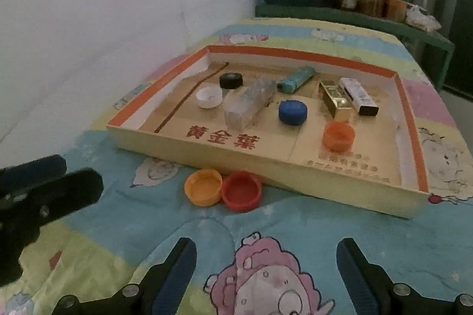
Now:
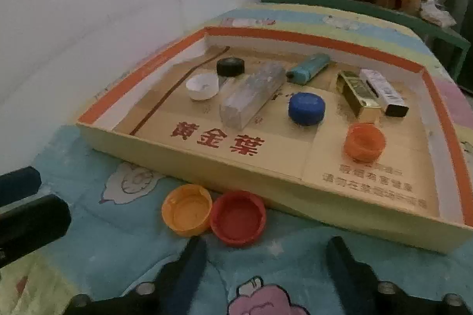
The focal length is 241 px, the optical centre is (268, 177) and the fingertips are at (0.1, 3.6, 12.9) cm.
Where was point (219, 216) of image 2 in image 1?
[227, 190]
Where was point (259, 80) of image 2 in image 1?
[255, 91]
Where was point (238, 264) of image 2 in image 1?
[242, 223]
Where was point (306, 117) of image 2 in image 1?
[292, 119]
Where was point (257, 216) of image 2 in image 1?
[256, 189]
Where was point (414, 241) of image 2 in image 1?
[379, 207]
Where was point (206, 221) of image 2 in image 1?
[218, 194]
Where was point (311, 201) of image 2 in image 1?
[296, 178]
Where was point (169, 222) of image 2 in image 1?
[189, 196]
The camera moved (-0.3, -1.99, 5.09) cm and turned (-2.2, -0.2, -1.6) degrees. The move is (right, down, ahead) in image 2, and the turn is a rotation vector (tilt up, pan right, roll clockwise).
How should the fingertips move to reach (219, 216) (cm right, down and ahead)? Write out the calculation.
Same point in image 1: (227, 190)
Lens distortion: small
Corrected for the turn = (227, 190) rotated by (2.2, 0.2, 1.6) degrees = (228, 180)
Disparity in y = 180 - 216 = -36 px
Pixels from centre = 180 - 177 = 3 px
Depth = (focal length × move down - pixels from centre × move ahead) / disparity = (241 × (-1.99) - 3 × 5.09) / (-36) = (-479.59 - 15.27) / (-36) = -494.86 / (-36) = 13.7 cm
Right of the camera = (x - centre x) × depth / focal length = (219 - 268) × 13.7 / 241 = -2.8 cm
Down from the camera = (y - centre y) × depth / focal length = (216 - 177) × 13.7 / 241 = 2.2 cm
Offset = (right, down, depth) - fingertips = (-2.8, 2.2, 13.7) - (0.1, 3.6, 12.9) = (-2.9, -1.4, 0.8) cm
Between the fingers? maybe
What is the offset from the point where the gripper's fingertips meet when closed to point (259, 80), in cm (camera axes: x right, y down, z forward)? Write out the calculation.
Same point in image 1: (255, 91)
Lens distortion: small
Corrected for the turn = (255, 91) rotated by (2.2, 0.2, 1.6) degrees = (258, 80)
Disparity in x = 258 - 259 = -1 px, too small to triangulate
Depth ≈ 19.2 cm
Right of the camera ≈ -0.7 cm
Down from the camera ≈ -8.1 cm
Offset = (right, down, depth) - fingertips = (-0.7, -8.1, 19.2) - (0.1, 3.6, 12.9) = (-0.8, -11.7, 6.3) cm
Between the fingers? no
